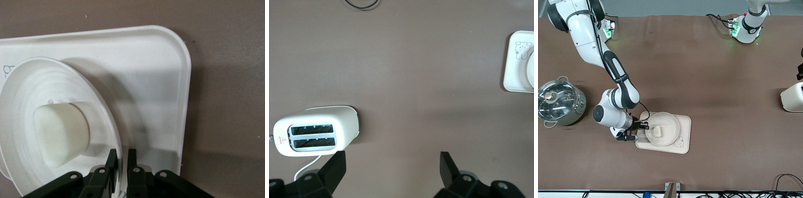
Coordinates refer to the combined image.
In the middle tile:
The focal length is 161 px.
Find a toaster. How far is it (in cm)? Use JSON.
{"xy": [316, 130], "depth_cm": 51.0}
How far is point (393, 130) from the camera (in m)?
0.639
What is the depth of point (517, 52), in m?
0.589
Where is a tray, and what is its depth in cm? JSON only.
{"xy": [514, 66], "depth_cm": 59.5}
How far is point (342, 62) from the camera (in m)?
0.609
